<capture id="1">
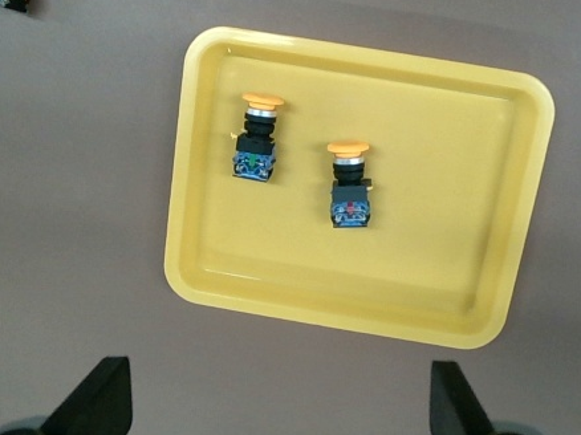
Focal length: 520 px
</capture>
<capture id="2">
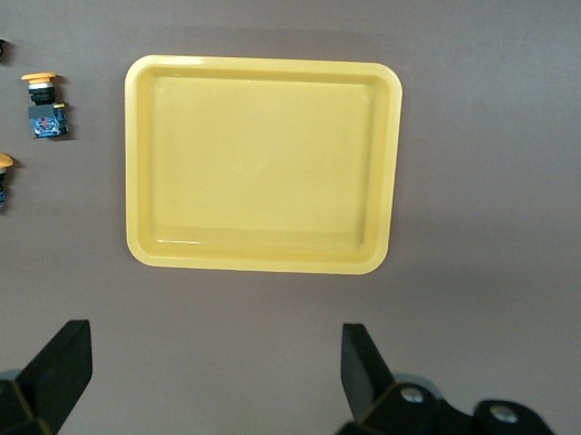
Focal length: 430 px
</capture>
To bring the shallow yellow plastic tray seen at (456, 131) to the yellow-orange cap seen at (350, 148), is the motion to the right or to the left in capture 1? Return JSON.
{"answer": "left"}

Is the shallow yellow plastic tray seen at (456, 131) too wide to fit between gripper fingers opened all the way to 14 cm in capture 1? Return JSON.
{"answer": true}

